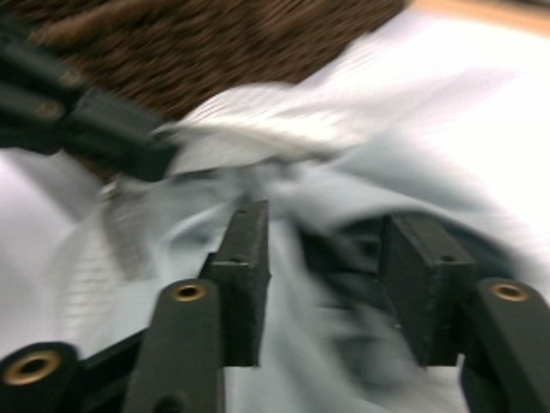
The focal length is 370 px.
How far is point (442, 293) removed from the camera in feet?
0.23

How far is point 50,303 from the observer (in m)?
0.21

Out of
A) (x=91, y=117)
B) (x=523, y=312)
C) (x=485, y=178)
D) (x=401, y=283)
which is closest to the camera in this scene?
(x=523, y=312)

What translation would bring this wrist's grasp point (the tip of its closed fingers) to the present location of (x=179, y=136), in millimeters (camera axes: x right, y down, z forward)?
(-49, -34, 25)

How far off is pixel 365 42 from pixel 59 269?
0.32 meters

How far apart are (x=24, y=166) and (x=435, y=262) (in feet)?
1.05

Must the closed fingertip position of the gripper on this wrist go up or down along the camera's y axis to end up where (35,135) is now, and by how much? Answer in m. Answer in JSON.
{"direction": "up", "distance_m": 0.033}

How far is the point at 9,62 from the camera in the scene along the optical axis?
5.37 inches

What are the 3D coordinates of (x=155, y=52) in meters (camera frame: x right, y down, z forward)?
(-0.067, -0.087, 0.215)

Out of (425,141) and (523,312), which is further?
(425,141)

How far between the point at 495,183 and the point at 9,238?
0.31 m

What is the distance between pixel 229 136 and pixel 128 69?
0.400ft

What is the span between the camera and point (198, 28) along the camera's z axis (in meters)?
0.23

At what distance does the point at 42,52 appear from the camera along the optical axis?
0.15 metres

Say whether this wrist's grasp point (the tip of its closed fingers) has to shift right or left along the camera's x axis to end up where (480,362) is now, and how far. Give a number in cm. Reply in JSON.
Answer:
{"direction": "right", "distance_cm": 1.9}

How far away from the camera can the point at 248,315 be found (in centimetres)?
7.1

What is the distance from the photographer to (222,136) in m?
0.12

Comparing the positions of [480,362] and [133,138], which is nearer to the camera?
[480,362]

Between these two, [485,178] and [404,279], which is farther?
[485,178]

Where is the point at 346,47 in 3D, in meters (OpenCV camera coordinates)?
(0.068, -0.151, 0.351)

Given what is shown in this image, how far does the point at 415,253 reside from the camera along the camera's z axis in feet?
0.24

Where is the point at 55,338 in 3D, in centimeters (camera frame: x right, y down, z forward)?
(-11.4, 6.9, 19.9)

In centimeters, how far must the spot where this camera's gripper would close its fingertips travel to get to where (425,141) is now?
17.7

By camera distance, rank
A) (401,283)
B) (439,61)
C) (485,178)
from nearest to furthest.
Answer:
(401,283) → (485,178) → (439,61)

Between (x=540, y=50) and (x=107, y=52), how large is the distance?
351mm

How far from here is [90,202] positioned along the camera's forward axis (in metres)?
0.26
